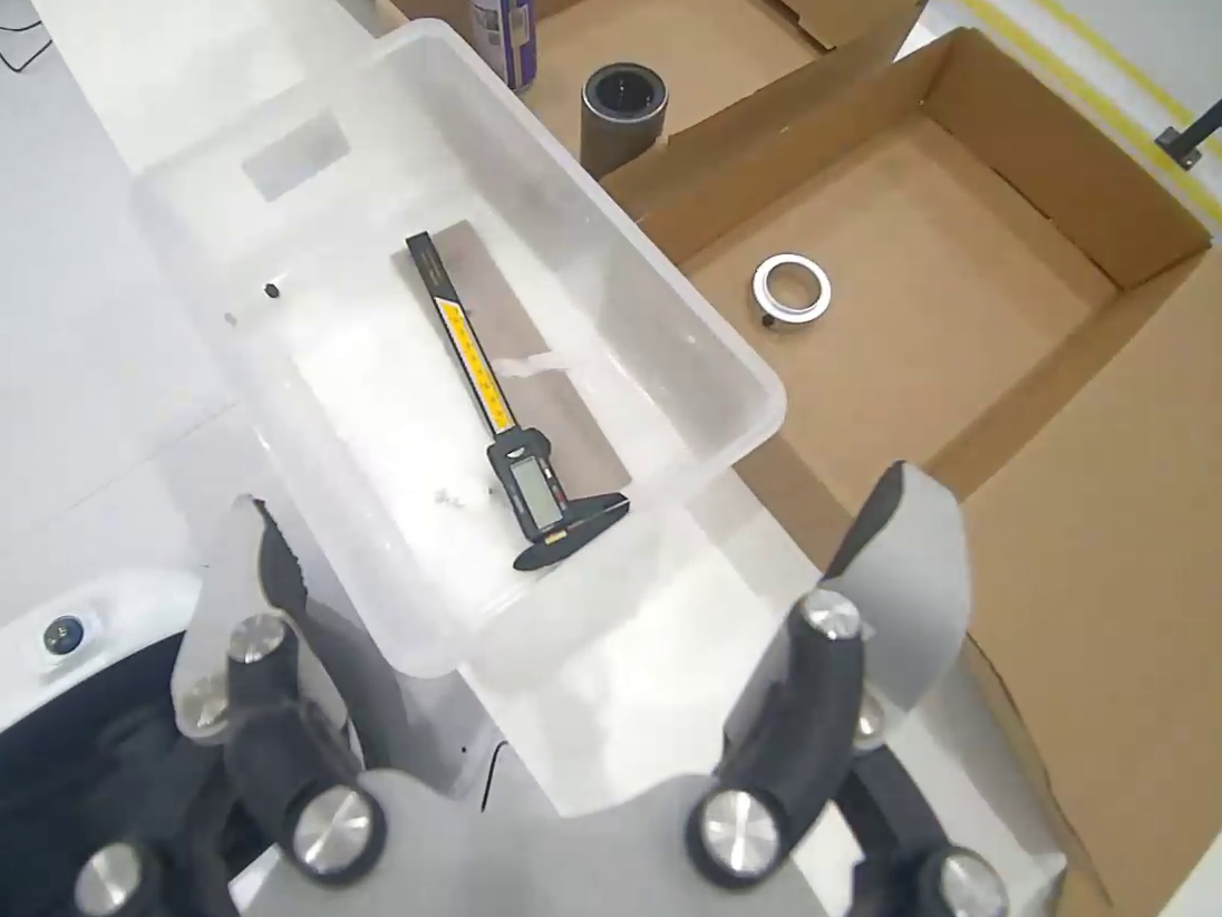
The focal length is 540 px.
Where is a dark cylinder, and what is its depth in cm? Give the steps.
Position in the image: (624, 99)
Endpoints: (581, 119), (664, 122)
Span in pixels = sqrt((664 - 581)^2 + (122 - 119)^2) = 83 px
Actual span ≈ 4.8 cm
Depth = focal length * actual span / span in pixels = 540 * 4.8 / 83 = 31.2 cm
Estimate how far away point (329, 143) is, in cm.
30.7
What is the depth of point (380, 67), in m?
0.289
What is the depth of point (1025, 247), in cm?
35.5
